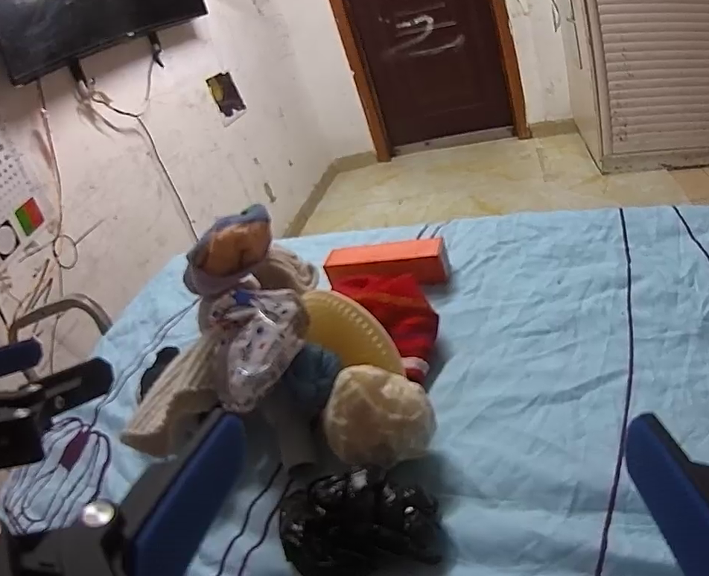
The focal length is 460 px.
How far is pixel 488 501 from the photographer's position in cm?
18.2

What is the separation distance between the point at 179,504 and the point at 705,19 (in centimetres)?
215.2

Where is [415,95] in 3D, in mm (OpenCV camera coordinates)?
(319, -1096, 2429)

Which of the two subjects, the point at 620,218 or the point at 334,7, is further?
the point at 334,7

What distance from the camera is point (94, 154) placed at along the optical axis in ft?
3.712

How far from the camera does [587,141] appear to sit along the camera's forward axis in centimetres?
200.6

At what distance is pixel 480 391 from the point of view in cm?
23.4

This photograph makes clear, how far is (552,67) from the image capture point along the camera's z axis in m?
2.094

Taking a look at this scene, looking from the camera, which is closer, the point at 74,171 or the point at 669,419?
the point at 669,419

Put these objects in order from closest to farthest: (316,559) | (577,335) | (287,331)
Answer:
(316,559)
(287,331)
(577,335)

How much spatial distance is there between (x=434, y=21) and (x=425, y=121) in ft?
1.941

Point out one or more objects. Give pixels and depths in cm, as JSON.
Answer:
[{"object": "white printed wrapper", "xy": [258, 346], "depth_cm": 21.3}, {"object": "yellow plate", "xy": [351, 331], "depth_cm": 22.5}, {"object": "red cloth", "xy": [395, 307], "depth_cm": 27.5}, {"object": "cream crumpled wad", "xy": [380, 416], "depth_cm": 19.3}, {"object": "crumpled black plastic bag", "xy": [357, 527], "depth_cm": 16.3}, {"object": "orange box", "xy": [387, 263], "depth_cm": 32.6}]

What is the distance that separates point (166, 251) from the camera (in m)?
1.405

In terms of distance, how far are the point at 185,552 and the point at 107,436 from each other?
28.5 centimetres

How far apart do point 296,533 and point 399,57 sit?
2.562m

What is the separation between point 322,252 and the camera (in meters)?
0.413

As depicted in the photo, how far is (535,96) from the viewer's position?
7.342 ft

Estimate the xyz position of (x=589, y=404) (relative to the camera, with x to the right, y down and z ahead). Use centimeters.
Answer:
(11.5, 5.9, 20.2)
